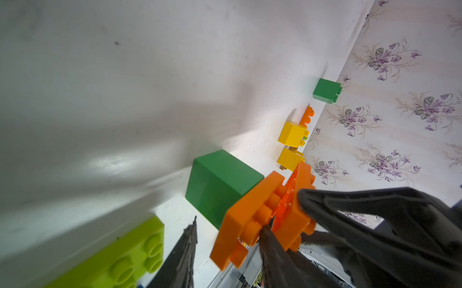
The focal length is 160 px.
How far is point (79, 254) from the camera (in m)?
0.069
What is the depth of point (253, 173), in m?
0.111
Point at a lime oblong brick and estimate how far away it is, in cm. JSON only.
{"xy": [119, 259], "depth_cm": 7.6}
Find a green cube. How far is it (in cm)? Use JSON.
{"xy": [219, 184], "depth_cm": 9.5}
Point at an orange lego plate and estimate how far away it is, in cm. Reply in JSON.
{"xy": [240, 219], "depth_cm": 7.3}
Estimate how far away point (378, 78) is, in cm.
59.6
